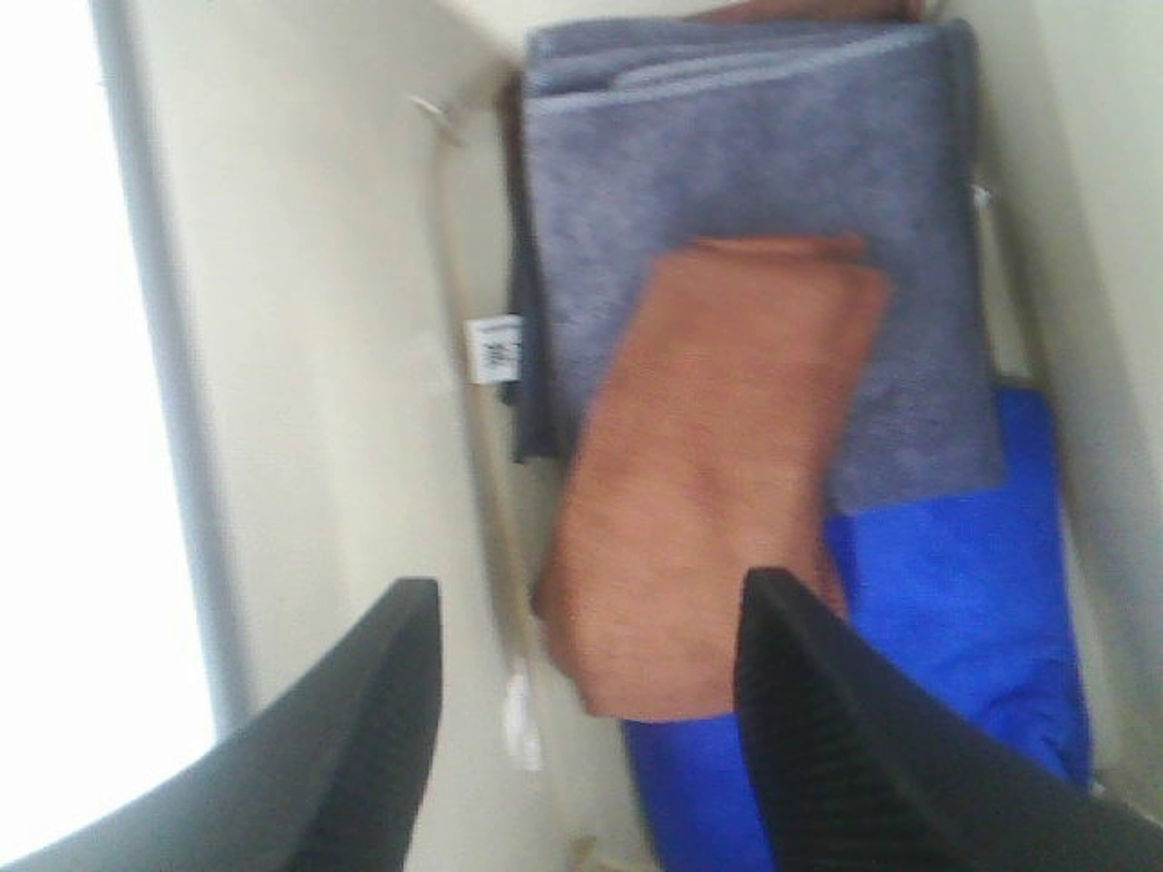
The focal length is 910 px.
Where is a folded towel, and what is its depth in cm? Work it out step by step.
Position in the image: (716, 438)
Edges: (674, 720), (739, 240)
Span in the image = sqrt((739 - 674)**2 + (720 - 240)**2) = 484 px
Real span ~ 17.5 cm
Distance from the camera = focal length * real span / span in the image = 910 * 17.5 / 484 = 32.9 cm
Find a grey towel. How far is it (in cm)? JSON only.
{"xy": [727, 144], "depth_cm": 35.5}
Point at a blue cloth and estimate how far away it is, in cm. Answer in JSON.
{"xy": [962, 598], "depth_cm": 34.6}
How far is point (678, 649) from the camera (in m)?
0.31
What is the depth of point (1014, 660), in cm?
34.0
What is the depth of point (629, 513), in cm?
31.6
